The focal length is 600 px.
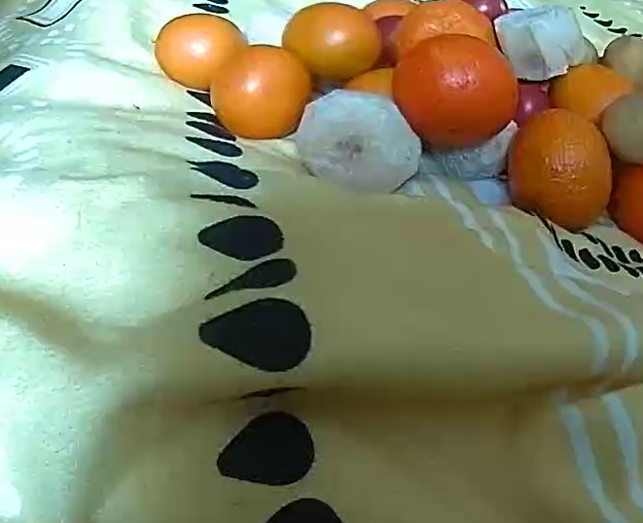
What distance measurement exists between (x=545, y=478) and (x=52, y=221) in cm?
12.4

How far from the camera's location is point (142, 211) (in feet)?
0.44

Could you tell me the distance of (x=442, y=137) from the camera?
19.2cm

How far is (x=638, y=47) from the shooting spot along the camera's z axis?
21.6 cm

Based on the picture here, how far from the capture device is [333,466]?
3.99 inches

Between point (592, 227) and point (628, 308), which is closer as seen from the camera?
point (628, 308)

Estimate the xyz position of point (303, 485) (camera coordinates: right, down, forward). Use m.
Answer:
(-0.003, 0.039, 0.098)

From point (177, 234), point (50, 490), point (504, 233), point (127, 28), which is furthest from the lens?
point (127, 28)

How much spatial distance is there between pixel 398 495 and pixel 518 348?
0.04m

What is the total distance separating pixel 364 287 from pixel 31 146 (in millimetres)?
117

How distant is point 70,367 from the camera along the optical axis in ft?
0.34

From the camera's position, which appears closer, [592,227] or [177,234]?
[177,234]

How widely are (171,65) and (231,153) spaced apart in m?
0.07

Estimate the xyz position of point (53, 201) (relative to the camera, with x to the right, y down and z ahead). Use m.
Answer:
(-0.066, -0.017, 0.139)

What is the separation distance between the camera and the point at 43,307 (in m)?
0.12

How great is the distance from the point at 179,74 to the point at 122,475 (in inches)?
7.19

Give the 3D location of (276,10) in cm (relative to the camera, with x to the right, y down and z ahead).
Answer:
(-2.5, -14.1, 31.3)

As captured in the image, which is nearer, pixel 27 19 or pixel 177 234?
pixel 177 234

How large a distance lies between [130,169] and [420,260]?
8.0 centimetres

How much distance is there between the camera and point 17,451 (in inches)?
3.79

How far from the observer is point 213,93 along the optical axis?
8.51 inches

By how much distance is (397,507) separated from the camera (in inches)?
3.81

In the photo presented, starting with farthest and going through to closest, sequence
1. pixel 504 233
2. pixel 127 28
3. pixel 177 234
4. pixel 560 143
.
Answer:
1. pixel 127 28
2. pixel 560 143
3. pixel 504 233
4. pixel 177 234
